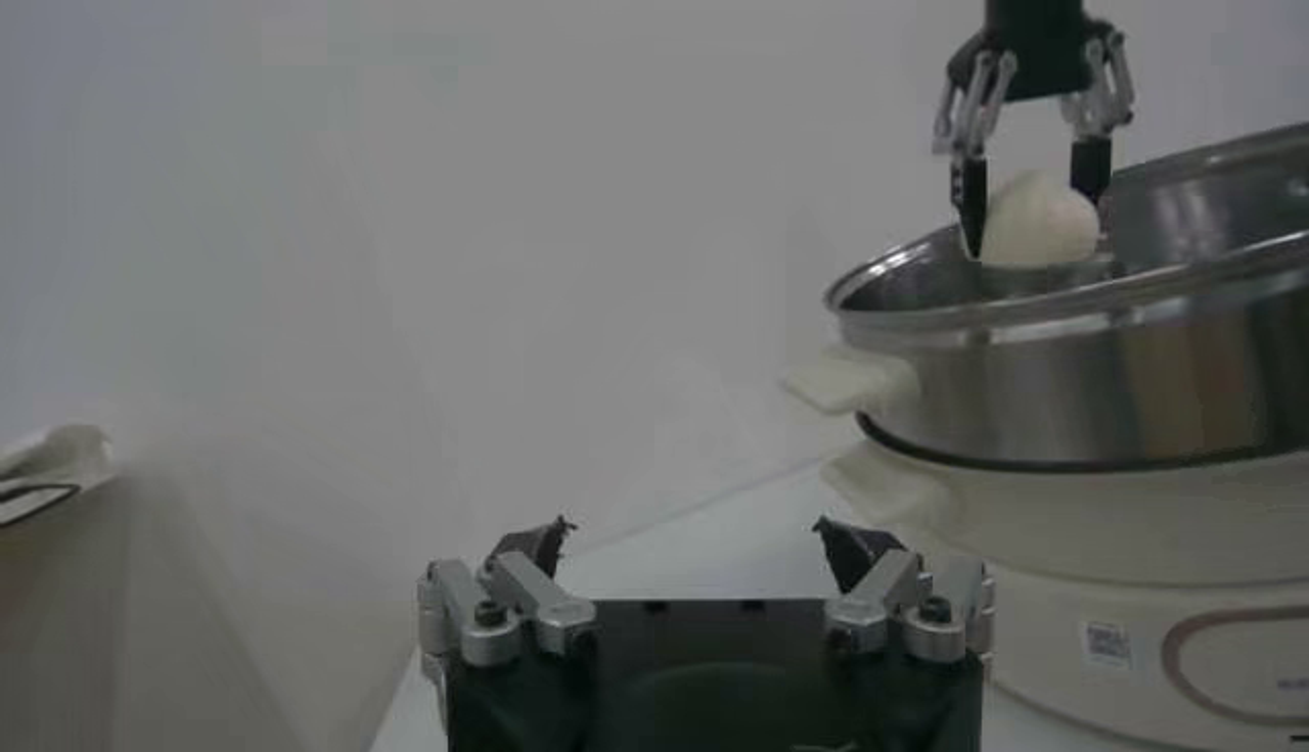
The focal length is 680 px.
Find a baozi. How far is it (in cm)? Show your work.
Pixel: (1033, 215)
Endpoints: (1040, 170), (1040, 266)
Size in the image = 266 − 170 = 96 px
Physical size ≈ 5.4 cm
Distance = focal length × physical size ÷ size in the image = 680 × 5.4 ÷ 96 = 38.3 cm
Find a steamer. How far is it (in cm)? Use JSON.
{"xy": [1105, 391], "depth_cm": 25.0}
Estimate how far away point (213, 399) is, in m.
0.645
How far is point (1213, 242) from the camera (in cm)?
41.2
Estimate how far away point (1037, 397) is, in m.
0.265
